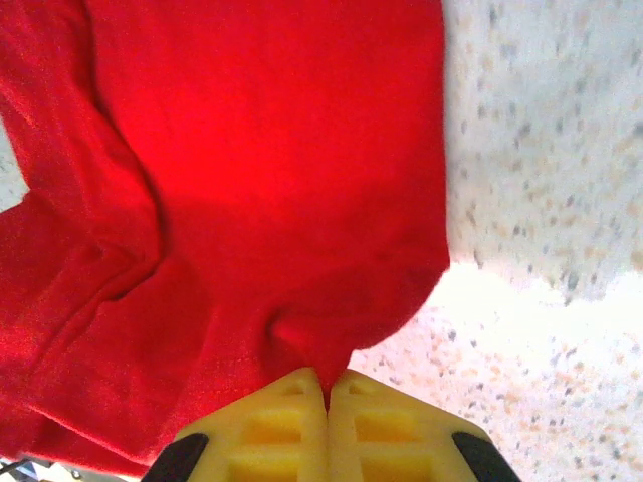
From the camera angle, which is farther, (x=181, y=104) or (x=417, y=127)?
(x=181, y=104)

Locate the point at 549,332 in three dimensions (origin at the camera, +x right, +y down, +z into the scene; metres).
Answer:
(0.070, 0.027, 0.121)

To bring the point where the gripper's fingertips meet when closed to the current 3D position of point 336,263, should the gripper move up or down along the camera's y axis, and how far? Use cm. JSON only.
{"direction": "up", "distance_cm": 2.8}

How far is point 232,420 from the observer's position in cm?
6.7

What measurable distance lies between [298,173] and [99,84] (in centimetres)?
10.5

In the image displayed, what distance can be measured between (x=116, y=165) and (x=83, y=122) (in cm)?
2.5

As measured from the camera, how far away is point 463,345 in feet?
0.444

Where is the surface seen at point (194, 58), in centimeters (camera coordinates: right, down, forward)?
(-4.7, -6.9, 14.4)

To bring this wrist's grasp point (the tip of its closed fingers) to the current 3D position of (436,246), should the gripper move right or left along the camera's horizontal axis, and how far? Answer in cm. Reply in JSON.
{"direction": "right", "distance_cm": 3.5}

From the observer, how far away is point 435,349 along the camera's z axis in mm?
141

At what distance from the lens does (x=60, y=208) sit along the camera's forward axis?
0.205m

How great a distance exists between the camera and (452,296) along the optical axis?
0.132 meters

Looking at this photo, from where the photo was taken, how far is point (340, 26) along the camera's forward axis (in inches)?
4.63

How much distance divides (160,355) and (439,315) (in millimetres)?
113

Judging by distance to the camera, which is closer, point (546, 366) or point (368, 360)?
point (546, 366)

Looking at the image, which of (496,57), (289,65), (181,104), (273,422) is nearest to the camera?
(273,422)

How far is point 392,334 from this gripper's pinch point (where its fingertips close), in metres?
0.055

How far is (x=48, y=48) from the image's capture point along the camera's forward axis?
0.170 meters

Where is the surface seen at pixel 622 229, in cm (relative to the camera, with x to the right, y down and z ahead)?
(8.1, -0.4, 10.5)

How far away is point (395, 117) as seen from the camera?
118 mm

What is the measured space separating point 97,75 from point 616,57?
0.614 ft

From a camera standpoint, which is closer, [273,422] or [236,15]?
[273,422]

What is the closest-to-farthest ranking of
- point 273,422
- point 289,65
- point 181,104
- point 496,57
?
1. point 273,422
2. point 496,57
3. point 289,65
4. point 181,104

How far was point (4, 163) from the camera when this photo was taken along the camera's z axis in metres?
0.228

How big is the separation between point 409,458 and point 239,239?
0.378 feet

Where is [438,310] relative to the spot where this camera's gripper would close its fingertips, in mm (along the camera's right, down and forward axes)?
(38, -12, 42)
